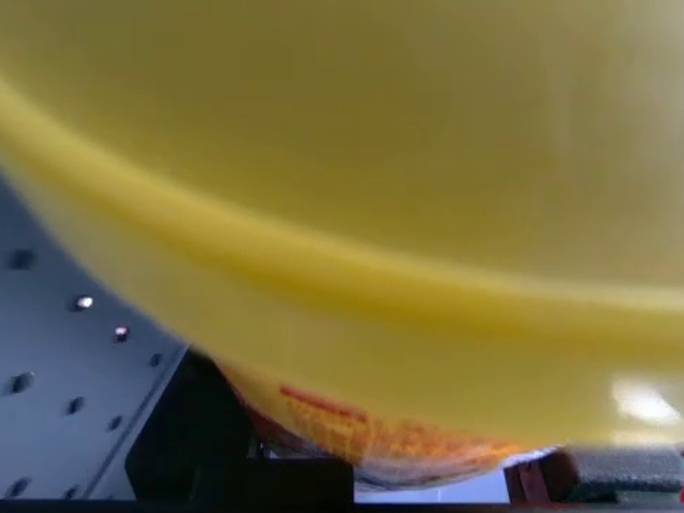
From the camera's point of view, which is nearer: the point at <77, 401> or the point at <10, 346>?
1: the point at <10, 346>
2: the point at <77, 401>
Answer:
1
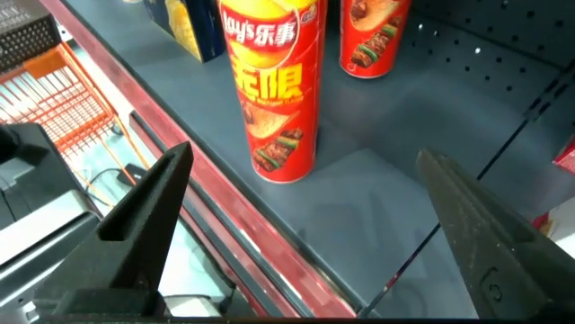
From the camera's point of view, which is nearer: the point at <346, 244> or the point at <121, 38>?
1: the point at <346, 244>
2: the point at <121, 38>
Answer:
1
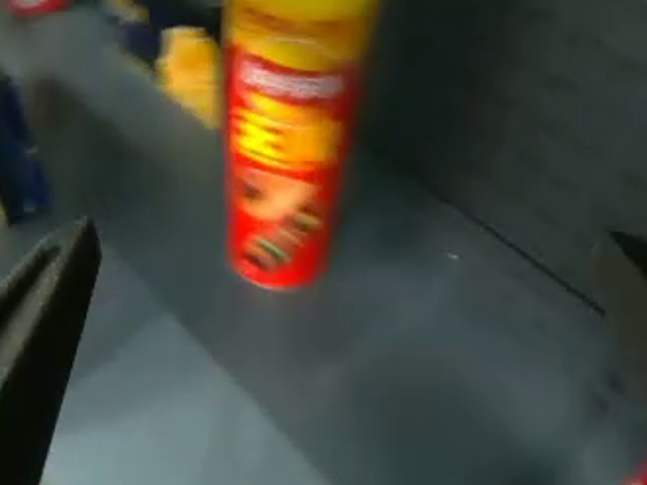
From the camera's point of view, which is nearer: the point at <168, 228> or the point at <423, 14>?
1: the point at <423, 14>
2: the point at <168, 228>
Answer:
1
